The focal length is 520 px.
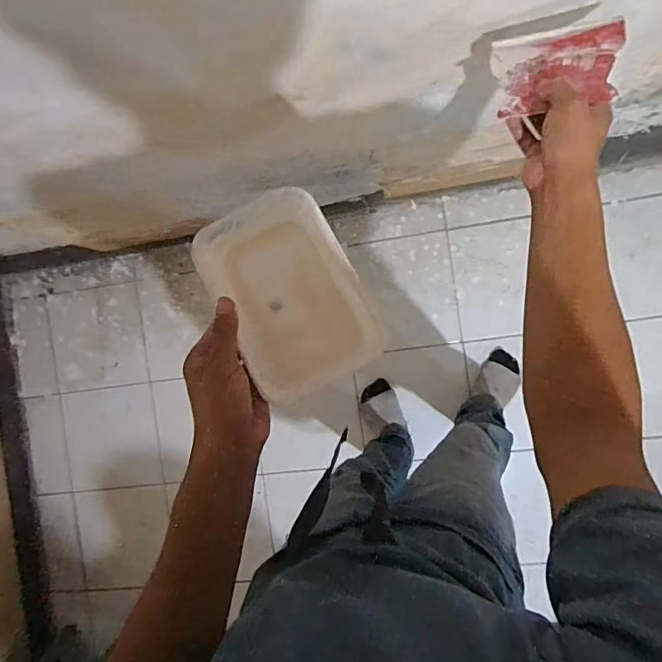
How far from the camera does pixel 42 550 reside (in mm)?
1441

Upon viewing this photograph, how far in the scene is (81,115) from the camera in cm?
63.5

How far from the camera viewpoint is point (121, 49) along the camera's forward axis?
514mm

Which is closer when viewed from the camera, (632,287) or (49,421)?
(632,287)

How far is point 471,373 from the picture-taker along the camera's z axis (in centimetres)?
136.1

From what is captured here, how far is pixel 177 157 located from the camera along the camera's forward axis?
83.9cm

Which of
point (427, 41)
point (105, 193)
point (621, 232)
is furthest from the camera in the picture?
point (621, 232)

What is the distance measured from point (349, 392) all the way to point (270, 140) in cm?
74.6

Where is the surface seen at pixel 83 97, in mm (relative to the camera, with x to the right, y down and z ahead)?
(-287, -271, 605)

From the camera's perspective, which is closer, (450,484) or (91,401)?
(450,484)

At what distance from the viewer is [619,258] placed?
127.3 cm

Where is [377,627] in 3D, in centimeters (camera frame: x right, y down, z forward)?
(4.2, 27.0, 47.6)

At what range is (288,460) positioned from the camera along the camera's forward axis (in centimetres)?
139.1

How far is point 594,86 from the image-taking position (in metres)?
0.498

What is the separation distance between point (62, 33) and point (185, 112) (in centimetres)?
18.9

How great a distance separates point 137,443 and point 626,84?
1.422m

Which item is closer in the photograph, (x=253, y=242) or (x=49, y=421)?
(x=253, y=242)

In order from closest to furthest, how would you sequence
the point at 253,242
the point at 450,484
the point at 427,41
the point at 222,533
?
1. the point at 222,533
2. the point at 253,242
3. the point at 427,41
4. the point at 450,484

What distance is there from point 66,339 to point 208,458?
1.204m

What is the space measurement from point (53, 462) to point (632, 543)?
150.4cm

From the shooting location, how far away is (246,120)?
70.3 cm

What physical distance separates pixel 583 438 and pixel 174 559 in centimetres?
33.8

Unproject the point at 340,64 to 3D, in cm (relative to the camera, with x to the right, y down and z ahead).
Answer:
(1.2, -31.6, 61.6)
